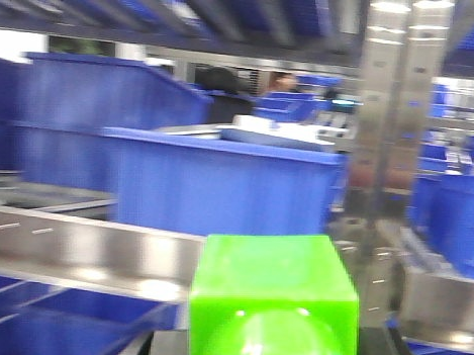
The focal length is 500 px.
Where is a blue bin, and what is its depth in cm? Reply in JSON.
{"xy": [185, 184], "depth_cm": 77.6}
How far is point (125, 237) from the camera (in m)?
0.755
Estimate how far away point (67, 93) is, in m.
1.053
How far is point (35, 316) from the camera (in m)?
1.308
